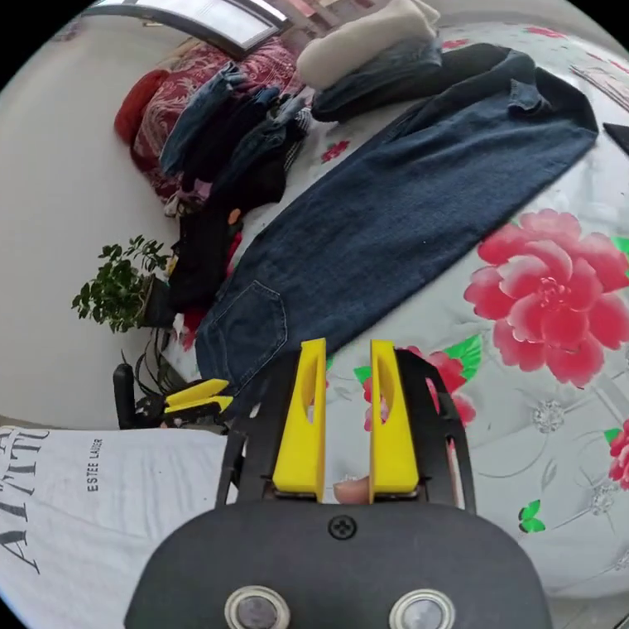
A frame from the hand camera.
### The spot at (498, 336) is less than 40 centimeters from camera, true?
yes

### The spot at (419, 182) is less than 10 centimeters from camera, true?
no

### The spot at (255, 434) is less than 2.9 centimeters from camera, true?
no

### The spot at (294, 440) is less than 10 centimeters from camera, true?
yes

